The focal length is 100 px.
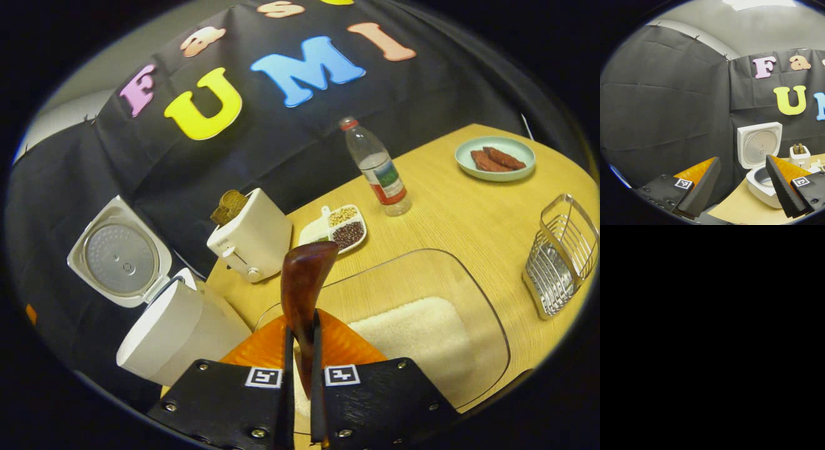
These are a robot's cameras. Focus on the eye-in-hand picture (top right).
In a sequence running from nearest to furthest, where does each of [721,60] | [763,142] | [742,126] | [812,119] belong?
[763,142]
[812,119]
[742,126]
[721,60]

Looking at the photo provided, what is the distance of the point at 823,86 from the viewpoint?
47.4 cm

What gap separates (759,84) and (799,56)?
0.676 metres

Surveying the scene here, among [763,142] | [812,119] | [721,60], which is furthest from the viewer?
[721,60]

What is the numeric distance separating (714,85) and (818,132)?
3.945 feet

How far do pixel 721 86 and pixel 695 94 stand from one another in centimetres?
41.1

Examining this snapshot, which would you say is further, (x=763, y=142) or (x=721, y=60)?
(x=721, y=60)

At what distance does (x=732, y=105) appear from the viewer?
1.135 m

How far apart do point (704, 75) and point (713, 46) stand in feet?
7.004

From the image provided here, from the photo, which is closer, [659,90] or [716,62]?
[659,90]

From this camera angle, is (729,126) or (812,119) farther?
(729,126)

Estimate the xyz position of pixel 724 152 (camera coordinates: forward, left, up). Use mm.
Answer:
(958, -100, -472)

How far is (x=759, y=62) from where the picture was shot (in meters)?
0.980

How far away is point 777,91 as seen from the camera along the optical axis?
2.652ft

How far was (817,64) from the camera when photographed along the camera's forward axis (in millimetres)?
494

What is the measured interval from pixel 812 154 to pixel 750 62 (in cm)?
140.3

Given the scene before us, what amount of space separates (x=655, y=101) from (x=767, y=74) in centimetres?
109.3

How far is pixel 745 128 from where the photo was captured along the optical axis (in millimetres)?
368

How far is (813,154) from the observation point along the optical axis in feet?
1.609

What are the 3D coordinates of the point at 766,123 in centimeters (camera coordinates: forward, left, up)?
(39.9, -24.0, -6.0)

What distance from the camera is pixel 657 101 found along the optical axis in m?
0.584

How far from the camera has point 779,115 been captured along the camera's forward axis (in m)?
0.785

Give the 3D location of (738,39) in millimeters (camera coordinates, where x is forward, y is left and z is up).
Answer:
(2224, -571, 2571)
